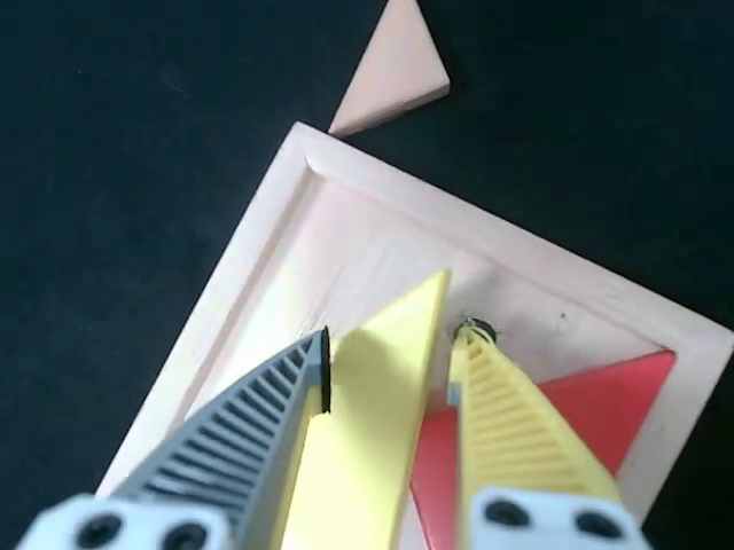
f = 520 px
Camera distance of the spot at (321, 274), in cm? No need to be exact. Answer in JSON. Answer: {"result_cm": 13}
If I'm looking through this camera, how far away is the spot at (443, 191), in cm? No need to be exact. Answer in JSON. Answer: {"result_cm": 13}
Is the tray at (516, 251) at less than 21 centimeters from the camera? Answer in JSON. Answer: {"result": true}
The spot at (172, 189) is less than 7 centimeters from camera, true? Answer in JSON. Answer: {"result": false}
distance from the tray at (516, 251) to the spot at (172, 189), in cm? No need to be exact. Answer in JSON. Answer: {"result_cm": 9}
